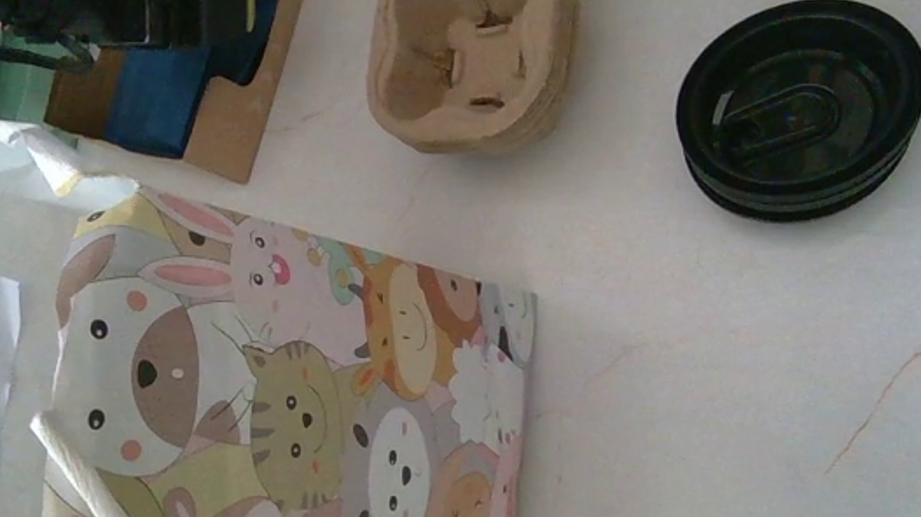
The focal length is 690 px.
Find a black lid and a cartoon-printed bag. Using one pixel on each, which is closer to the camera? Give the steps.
Black lid: pixel (797, 110), depth ≈ 29.2 cm
Cartoon-printed bag: pixel (289, 404), depth ≈ 20.9 cm
Compare the depths: 20.9 < 29.2
Closer to the camera: cartoon-printed bag
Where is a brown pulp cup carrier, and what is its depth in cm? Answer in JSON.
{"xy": [476, 28], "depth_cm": 37.9}
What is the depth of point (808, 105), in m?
0.290
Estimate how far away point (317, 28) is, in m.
0.494
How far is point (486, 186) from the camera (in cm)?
40.4
